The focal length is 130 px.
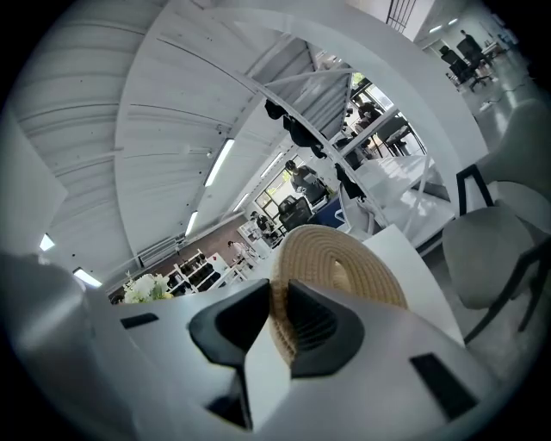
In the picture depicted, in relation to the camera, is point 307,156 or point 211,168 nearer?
point 211,168

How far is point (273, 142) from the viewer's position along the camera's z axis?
12.316ft

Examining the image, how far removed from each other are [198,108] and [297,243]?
7.558 ft

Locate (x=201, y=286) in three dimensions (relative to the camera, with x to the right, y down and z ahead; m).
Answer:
(-2.498, 2.233, 3.451)

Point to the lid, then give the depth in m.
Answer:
[344,266], 0.141 m

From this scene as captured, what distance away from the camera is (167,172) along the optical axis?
5.927ft

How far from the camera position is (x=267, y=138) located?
11.000 ft

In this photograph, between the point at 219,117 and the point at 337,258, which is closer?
the point at 337,258

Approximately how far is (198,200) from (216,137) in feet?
5.89

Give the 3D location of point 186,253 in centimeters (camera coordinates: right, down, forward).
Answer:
(-336.3, 133.4, 393.5)

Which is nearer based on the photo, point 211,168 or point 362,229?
point 362,229

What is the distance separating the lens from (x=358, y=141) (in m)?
0.62

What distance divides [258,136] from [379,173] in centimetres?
295.0

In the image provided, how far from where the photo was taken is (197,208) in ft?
10.63

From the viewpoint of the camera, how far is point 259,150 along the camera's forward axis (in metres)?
3.65

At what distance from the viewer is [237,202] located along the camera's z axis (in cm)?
525.4

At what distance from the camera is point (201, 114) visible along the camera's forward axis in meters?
1.44

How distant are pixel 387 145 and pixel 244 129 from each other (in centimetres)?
252.4
